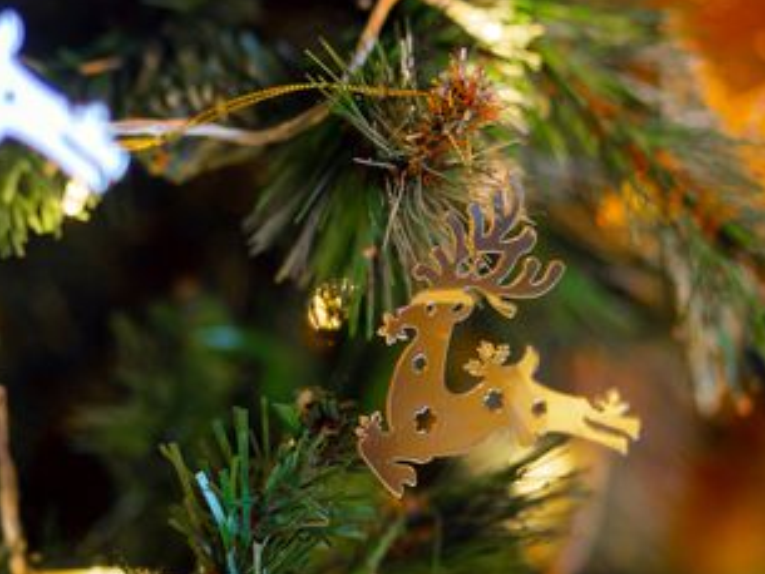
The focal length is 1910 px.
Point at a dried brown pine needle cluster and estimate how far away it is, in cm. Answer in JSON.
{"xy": [452, 119], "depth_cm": 46.1}
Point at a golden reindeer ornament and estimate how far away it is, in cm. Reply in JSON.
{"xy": [492, 369], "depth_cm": 47.6}
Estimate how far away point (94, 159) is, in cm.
50.0
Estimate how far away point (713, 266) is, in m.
0.541
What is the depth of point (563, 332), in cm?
68.3
